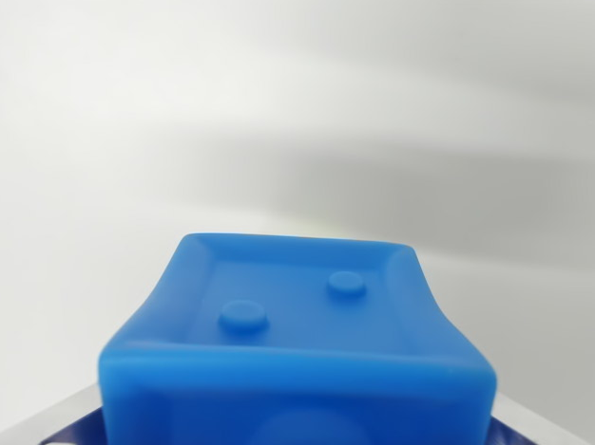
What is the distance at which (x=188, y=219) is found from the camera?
263mm

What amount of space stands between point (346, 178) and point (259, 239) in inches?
6.26

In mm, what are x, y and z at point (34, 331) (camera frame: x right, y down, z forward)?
(-153, 64, 284)

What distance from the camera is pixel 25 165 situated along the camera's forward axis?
25.6 cm

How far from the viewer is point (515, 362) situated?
28.5cm

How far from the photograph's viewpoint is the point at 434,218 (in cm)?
26.1

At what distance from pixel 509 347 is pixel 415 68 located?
0.169m

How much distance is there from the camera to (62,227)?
0.872 feet

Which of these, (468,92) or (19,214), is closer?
(468,92)

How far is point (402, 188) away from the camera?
256 millimetres

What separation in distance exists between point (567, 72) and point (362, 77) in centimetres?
10.1

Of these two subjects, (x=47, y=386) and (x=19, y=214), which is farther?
(x=47, y=386)

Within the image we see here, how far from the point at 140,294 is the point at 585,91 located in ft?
0.849

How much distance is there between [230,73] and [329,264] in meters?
0.168

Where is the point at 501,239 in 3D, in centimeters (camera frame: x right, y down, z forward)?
(11.2, 0.9, 26.3)

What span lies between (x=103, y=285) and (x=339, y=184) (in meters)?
0.145

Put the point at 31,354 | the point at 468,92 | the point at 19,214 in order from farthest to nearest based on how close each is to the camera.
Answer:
the point at 31,354
the point at 19,214
the point at 468,92

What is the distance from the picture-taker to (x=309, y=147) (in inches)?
9.88

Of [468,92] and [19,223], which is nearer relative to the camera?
[468,92]

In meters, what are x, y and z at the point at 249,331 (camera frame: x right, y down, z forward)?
(-0.008, 0.017, 0.076)

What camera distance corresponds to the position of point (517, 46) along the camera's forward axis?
0.772ft

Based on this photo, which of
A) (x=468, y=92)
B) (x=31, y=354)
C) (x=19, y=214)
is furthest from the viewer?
(x=31, y=354)

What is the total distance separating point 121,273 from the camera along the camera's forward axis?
0.895 feet
